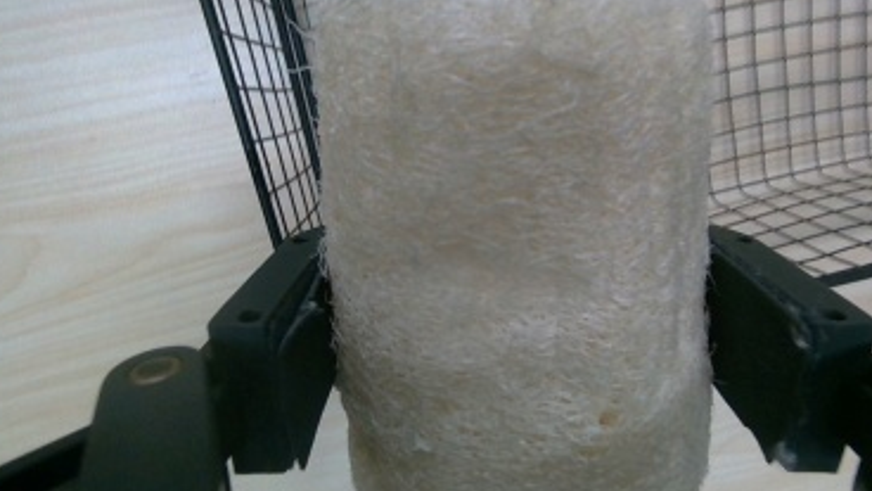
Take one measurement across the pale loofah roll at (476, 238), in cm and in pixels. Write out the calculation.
Real size ≈ 5.6 cm
Opposite edges: (328, 238), (704, 238)
Apparent size = 704 - 328 = 376 px
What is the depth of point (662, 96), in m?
0.064
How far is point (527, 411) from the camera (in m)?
0.070
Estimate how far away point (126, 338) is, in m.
0.213
